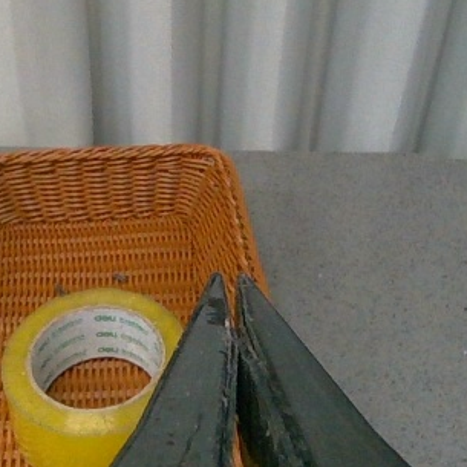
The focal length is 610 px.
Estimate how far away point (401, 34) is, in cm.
61.9
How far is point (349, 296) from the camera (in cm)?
48.7
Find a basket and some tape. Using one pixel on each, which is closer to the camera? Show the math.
Basket: at (31, 227), depth ≈ 54.0 cm
Tape: at (72, 443), depth ≈ 31.1 cm
Comparison: 31.1 < 54.0
Answer: tape
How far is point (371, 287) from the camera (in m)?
0.496
